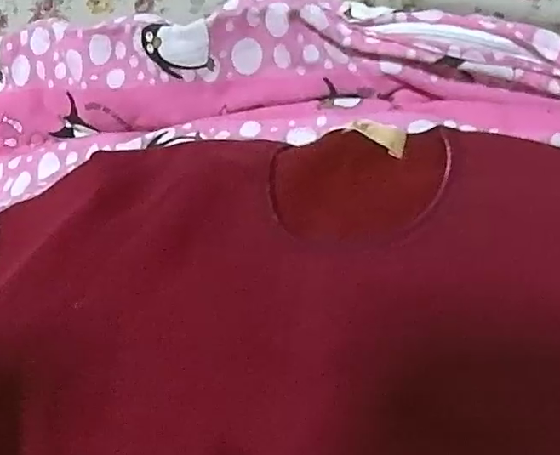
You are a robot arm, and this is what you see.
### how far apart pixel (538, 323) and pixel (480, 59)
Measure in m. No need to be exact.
About 0.18 m.

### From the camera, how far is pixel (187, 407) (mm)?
About 172 mm.

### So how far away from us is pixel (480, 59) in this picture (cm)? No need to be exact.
About 28 cm.

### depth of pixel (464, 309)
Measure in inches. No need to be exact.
About 7 in.

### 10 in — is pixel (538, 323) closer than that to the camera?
Yes.

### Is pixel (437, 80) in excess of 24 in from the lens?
No.

